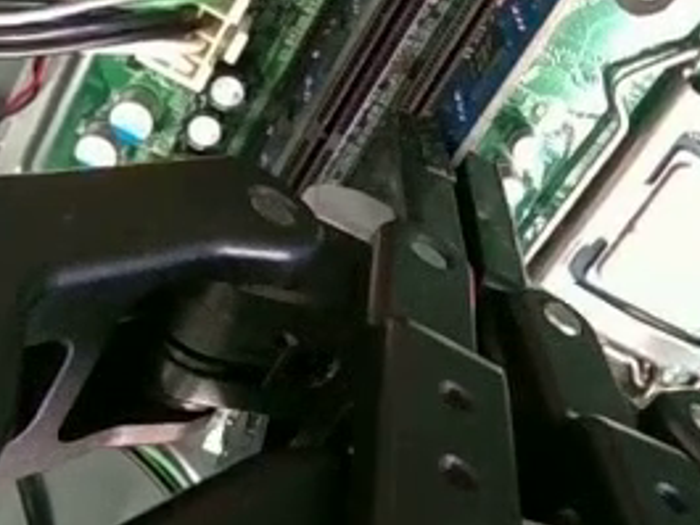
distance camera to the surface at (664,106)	19.4 centimetres
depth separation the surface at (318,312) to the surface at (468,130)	8.1 centimetres
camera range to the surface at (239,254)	10.9 centimetres
